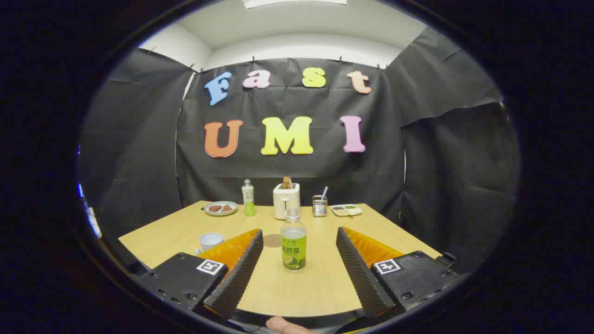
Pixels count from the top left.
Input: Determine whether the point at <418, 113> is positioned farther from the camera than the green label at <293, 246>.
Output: Yep.
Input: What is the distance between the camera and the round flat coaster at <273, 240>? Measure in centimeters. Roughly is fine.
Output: 46
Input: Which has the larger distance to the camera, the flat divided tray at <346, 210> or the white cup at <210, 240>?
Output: flat divided tray
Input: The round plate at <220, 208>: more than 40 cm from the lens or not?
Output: Yep.
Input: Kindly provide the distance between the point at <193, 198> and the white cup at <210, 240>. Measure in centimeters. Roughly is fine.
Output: 83
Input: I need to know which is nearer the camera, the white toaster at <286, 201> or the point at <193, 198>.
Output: white toaster at <286, 201>
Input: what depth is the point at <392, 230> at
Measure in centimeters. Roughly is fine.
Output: 46
